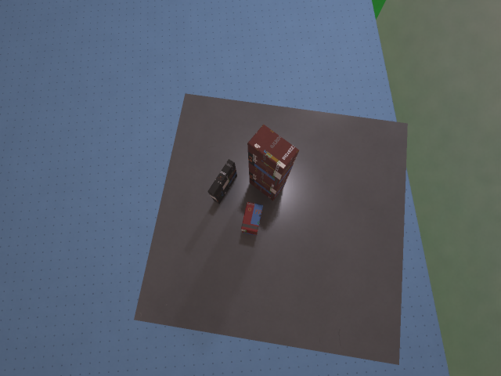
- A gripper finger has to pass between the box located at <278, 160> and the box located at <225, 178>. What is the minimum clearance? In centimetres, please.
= 2.1
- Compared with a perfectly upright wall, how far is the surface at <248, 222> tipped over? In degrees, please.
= 90
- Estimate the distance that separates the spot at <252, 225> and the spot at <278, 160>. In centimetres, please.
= 11.6
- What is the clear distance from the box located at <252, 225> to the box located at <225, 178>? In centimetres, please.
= 3.8
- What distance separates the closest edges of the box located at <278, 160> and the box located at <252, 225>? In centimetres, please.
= 2.2
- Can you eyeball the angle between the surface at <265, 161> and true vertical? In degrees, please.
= 1
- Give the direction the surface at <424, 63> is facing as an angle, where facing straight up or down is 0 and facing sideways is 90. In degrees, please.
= 90
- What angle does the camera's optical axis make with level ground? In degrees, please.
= 77
